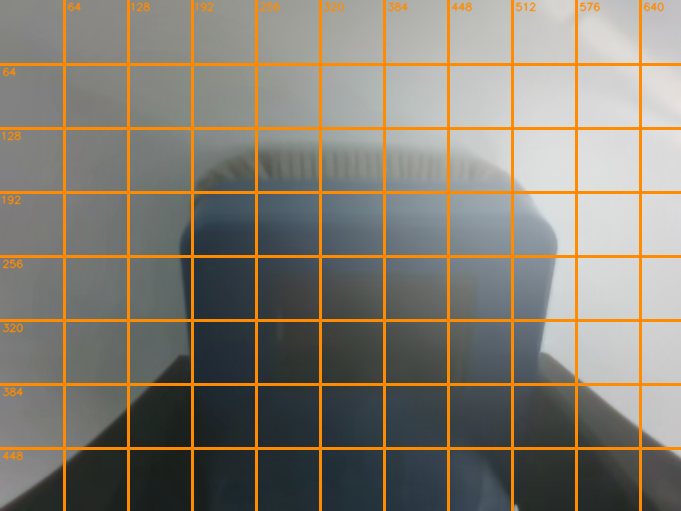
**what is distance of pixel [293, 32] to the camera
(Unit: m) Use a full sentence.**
The camera's distance to pixel [293, 32] comes out to 0.106 m.

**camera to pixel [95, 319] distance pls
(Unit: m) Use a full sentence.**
Measured from the camera, pixel [95, 319] is 0.125 m away.

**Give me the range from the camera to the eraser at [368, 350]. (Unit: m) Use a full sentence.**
In this image, the depth of the eraser at [368, 350] is roughly 0.100 m.

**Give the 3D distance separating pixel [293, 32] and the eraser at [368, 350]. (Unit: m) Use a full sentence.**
Measured in 3D, the distance from pixel [293, 32] to the eraser at [368, 350] is 0.053 m.

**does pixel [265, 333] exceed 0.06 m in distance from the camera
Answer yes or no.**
Yes

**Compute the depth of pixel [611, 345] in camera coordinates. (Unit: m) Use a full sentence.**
From the lens, pixel [611, 345] is about 0.134 m away.

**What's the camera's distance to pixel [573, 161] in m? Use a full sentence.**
The depth of pixel [573, 161] is 0.118 m.

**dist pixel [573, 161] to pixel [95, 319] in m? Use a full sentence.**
The distance from pixel [573, 161] to pixel [95, 319] is 0.095 m.

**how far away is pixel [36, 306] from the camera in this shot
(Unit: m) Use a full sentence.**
From where the picture was taken, pixel [36, 306] is about 0.123 m away.

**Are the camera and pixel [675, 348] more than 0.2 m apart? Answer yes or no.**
No

